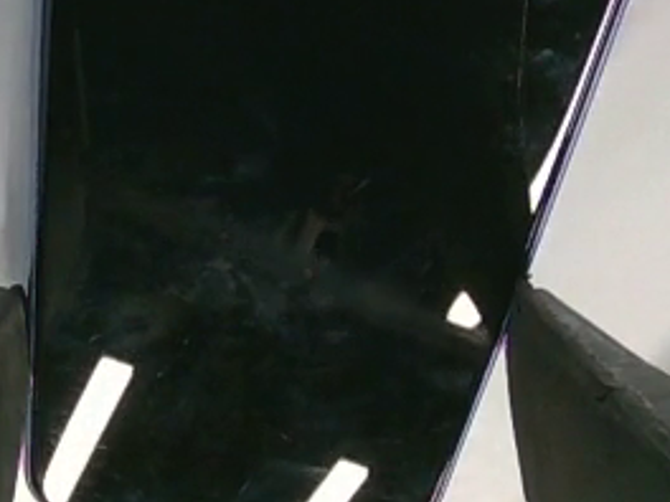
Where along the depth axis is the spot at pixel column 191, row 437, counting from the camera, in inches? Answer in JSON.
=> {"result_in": 6.5}
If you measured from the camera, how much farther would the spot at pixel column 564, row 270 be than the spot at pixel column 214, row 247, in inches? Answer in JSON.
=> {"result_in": 1.4}
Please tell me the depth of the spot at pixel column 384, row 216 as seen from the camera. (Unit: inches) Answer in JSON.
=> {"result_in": 5.7}
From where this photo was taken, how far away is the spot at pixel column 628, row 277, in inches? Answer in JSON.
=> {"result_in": 7.2}
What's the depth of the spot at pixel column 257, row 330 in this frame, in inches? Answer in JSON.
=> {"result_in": 6.0}
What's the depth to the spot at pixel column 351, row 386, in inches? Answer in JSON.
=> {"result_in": 6.4}
